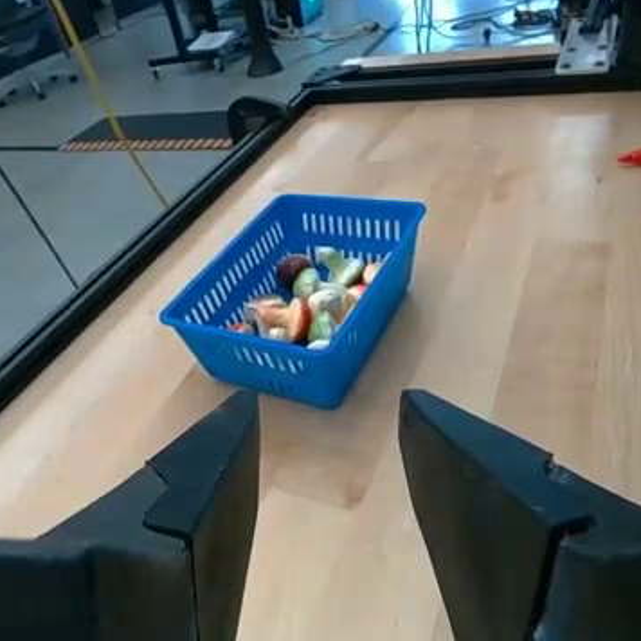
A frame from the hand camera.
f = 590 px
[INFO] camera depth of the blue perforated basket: 40.3 centimeters
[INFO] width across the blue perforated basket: 11.7 centimeters
